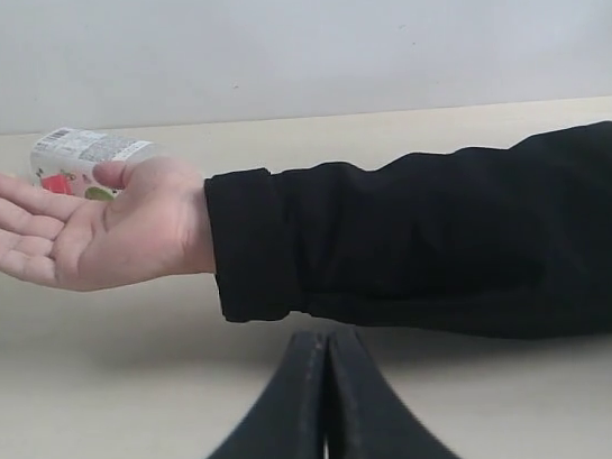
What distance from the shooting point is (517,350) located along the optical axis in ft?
1.128

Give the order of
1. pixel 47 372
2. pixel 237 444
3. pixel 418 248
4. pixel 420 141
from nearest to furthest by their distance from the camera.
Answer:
pixel 237 444 < pixel 418 248 < pixel 47 372 < pixel 420 141

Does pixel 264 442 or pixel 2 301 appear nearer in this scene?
pixel 264 442

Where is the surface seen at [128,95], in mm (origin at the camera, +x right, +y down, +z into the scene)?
(-205, -155, 647)

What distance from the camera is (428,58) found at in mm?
614

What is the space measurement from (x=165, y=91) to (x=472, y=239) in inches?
18.74

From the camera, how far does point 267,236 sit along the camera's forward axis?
0.270 meters

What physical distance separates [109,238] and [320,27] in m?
0.400

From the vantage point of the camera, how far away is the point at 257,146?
1.987 feet

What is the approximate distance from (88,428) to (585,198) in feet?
0.978

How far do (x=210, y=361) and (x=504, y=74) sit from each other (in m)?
0.470

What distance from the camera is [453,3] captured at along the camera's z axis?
1.891ft

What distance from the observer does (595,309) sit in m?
0.284

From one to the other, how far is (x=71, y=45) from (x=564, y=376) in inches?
22.55

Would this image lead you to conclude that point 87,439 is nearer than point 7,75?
Yes

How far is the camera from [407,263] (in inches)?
10.71

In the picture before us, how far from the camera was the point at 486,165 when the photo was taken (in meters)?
0.287

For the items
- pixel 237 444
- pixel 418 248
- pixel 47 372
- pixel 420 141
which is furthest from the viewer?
pixel 420 141

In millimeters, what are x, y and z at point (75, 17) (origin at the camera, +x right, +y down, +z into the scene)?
(-243, -224, 591)

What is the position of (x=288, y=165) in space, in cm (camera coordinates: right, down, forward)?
(-1.8, -6.6, 56.4)

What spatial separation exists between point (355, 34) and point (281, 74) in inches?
3.72

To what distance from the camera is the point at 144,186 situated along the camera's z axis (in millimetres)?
295
